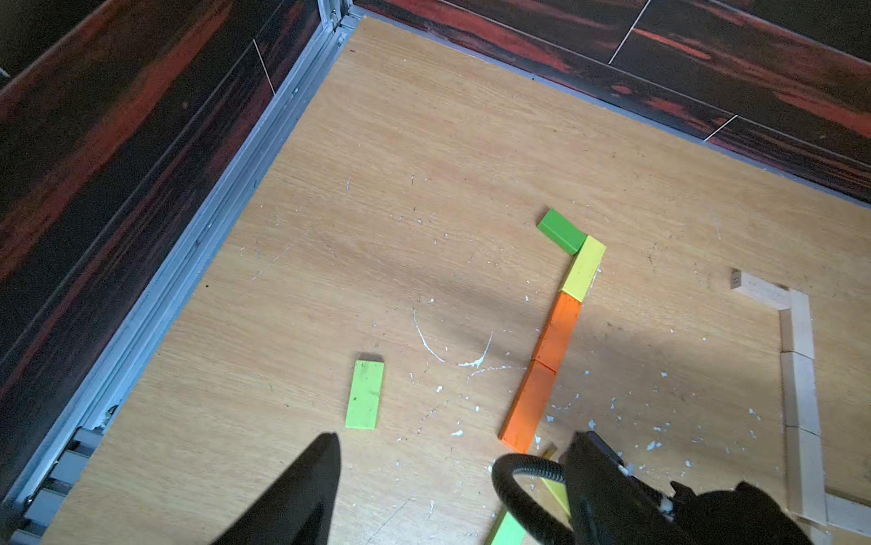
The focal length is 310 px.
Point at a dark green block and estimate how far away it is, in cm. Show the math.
Pixel: (561, 231)
Opposite edges: (543, 216), (581, 247)
Apparent size = √((581 − 543)² + (247 − 216)²) = 49 px
Real size ≈ 6.2 cm
Distance from the camera = focal length × real size ÷ apparent size = 310 × 6.2 ÷ 49 = 39.2 cm
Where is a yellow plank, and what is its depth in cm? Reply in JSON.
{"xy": [584, 273], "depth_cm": 39.4}
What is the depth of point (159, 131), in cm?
31.4
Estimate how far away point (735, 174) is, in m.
0.511
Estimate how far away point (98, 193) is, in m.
0.278
